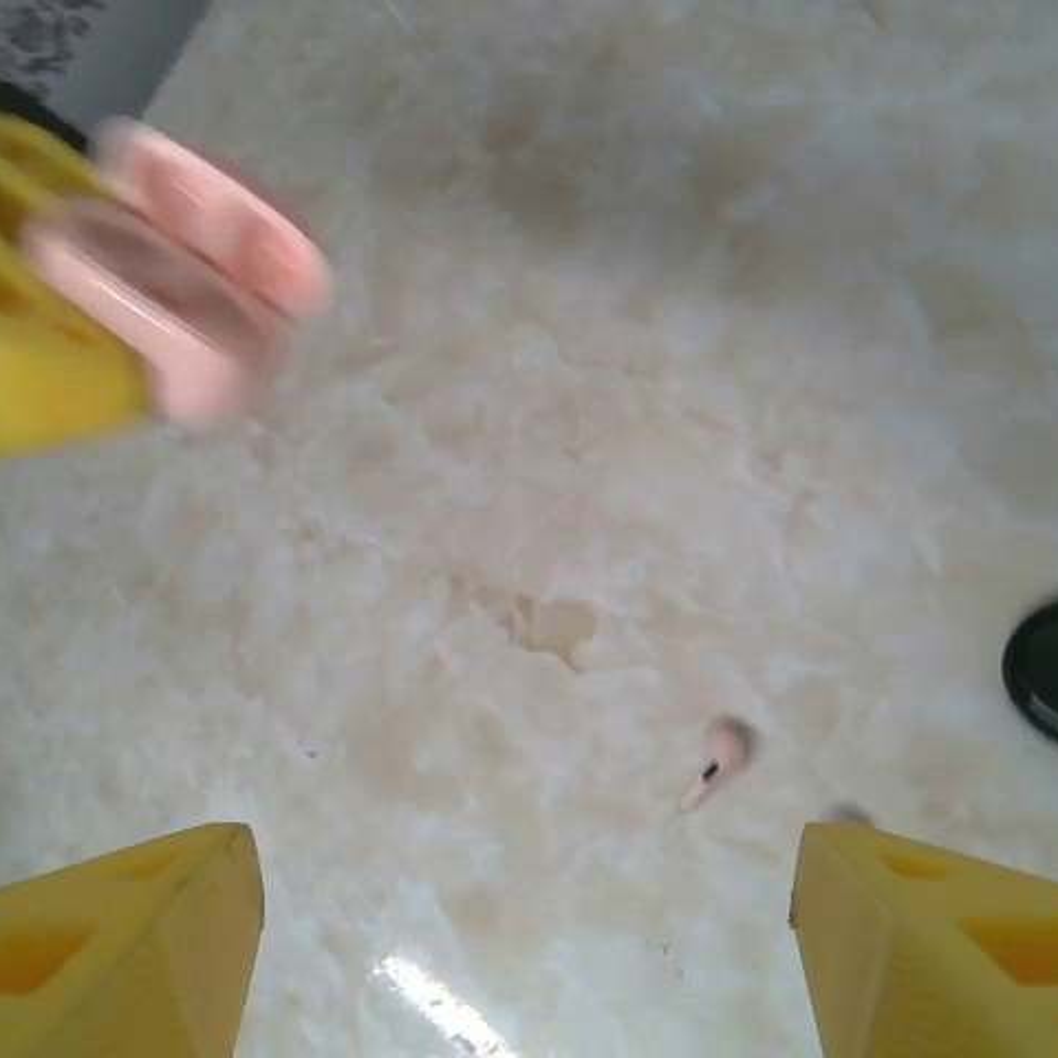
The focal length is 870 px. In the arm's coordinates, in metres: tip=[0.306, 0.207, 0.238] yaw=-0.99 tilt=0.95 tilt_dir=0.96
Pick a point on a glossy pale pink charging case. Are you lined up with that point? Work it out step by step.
Glossy pale pink charging case: pixel (192, 270)
Going straight down, the gripper lands at: (838, 892)
Gap right in the picture ~ -0.073 m
Gap up in the picture ~ 0.110 m
Picture right, in the arm's axes = (cos(yaw), sin(yaw)) = (cos(-0.99), sin(-0.99)) = (0.549, -0.836)
Picture up, in the arm's axes = (-sin(yaw), cos(yaw)) = (0.836, 0.549)
Move = gap right * picture right + gap up * picture up = -0.073 * (0.549, -0.836) + 0.110 * (0.836, 0.549) = (0.052, 0.121) m
Target = tip + move = (0.306, 0.207) + (0.052, 0.121) = (0.358, 0.328) m
Distance to move = sqrt(0.052**2 + 0.121**2) = 0.132 m
Lined up (within 0.02 m)? 0.132 >= 0.02, so no
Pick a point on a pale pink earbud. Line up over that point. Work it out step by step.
Pale pink earbud: pixel (730, 739)
Going straight down, the gripper lands at: (838, 892)
Gap right in the picture ~ -0.029 m
Gap up in the picture ~ 0.051 m
Picture right, in the arm's axes = (cos(yaw), sin(yaw)) = (cos(-0.99), sin(-0.99)) = (0.549, -0.836)
Picture up, in the arm's axes = (-sin(yaw), cos(yaw)) = (0.836, 0.549)
Move = gap right * picture right + gap up * picture up = -0.029 * (0.549, -0.836) + 0.051 * (0.836, 0.549) = (0.027, 0.052) m
Target = tip + move = (0.306, 0.207) + (0.027, 0.052) = (0.333, 0.259) m
Distance to move = sqrt(0.027**2 + 0.052**2) = 0.059 m
Lined up already (within 0.02 m)? 0.059 >= 0.02, so no
